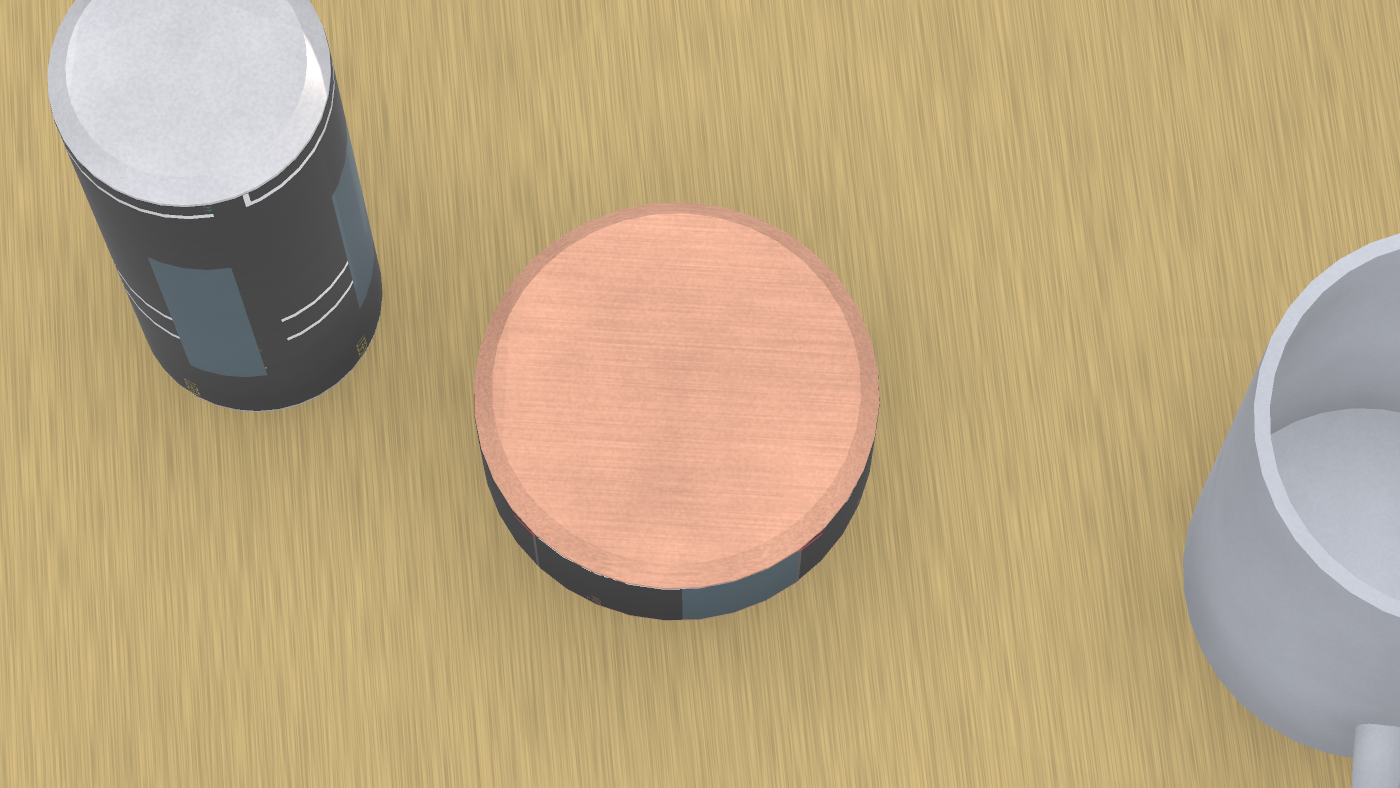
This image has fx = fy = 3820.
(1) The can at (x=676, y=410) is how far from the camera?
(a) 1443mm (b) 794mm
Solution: b
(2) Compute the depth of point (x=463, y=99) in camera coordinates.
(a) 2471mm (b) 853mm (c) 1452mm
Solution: b
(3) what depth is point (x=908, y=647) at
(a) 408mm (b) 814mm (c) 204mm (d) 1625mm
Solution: b
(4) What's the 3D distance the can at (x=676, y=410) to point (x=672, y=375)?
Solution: 8mm
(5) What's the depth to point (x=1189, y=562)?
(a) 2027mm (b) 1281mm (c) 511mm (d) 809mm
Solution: d
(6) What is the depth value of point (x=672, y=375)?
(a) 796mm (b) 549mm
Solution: a
